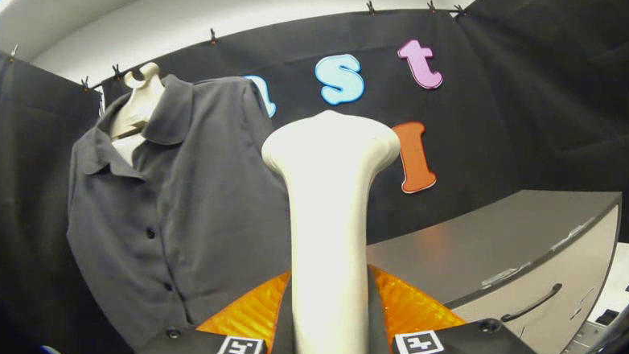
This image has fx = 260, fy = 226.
Q1. Give me the range from the camera to the spot at pixel column 255, row 35.
A1. 106.2 cm.

Q2. How far do you reckon the grey shirt seen at column 170, row 216 is from the garment steamer seen at column 330, row 249?
A2. 30.2 cm.

Q3. Need depth of the garment steamer seen at column 330, row 249 from the camera.
A3. 11.4 cm.

Q4. How far is the grey shirt seen at column 170, row 216 from me, looking through this camera?
A4. 33.0 cm.

Q5. Which is closer to where the photo was taken from, the desk seen at column 515, row 249 or the spot at pixel column 542, row 151?
A5. The desk seen at column 515, row 249.

Q6. How far is the spot at pixel column 540, row 171 from me, looking through this camera?
A6. 90.4 cm.

Q7. Which one's further back, the spot at pixel column 409, row 167 or the spot at pixel column 524, row 294?
A7. The spot at pixel column 409, row 167.

